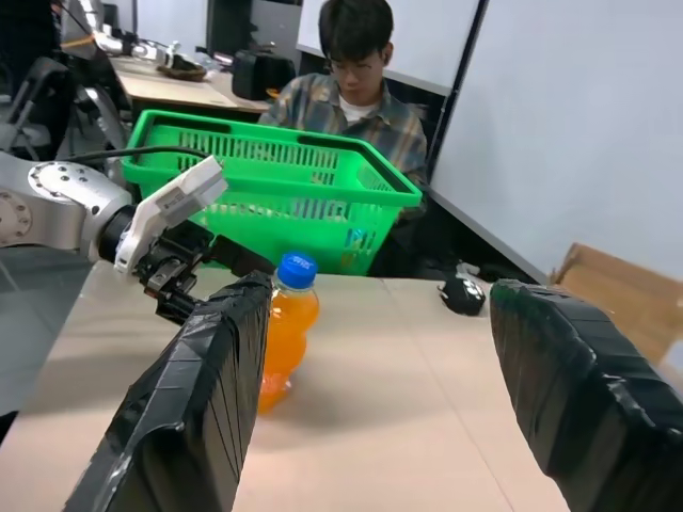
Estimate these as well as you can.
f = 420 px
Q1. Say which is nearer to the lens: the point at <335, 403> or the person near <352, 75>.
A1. The point at <335, 403>.

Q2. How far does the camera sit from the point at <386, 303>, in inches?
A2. Approximately 22.4 inches.

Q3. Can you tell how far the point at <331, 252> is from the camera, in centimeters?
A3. Approximately 63.3 centimeters.

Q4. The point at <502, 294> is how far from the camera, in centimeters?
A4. Approximately 9.7 centimeters.

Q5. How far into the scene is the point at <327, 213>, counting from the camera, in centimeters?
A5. Approximately 60.4 centimeters.

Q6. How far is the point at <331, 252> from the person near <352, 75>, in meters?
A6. Approximately 0.653 meters.

